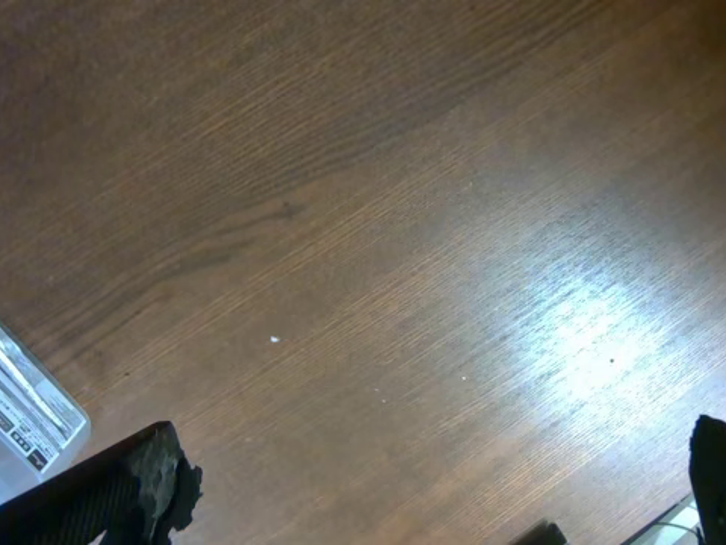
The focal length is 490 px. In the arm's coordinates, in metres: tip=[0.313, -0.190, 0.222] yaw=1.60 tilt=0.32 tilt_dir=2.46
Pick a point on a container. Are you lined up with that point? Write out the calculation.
Container: pixel (14, 424)
Going straight down, the gripper lands at: (344, 258)
Error right in the image ≈ -0.168 m
Error up in the image ≈ -0.069 m
Image right, in the arm's axes = (cos(yaw), sin(yaw)) = (cos(1.60), sin(1.60)) = (-0.029, 1.000)
Image up, in the arm's axes = (-sin(yaw), cos(yaw)) = (-1.000, -0.029)
Move = error right × image right + error up × image up = -0.168 × (-0.029, 1.000) + (-0.069) × (-1.000, -0.029) = (0.074, -0.166) m
New position = tip + move = (0.313, -0.190) + (0.074, -0.166) = (0.387, -0.356) m
Length of the move = √(0.074² + (-0.166)²) = 0.182 m
Lined up (within 0.02 m)? 0.182 ≥ 0.02, so no
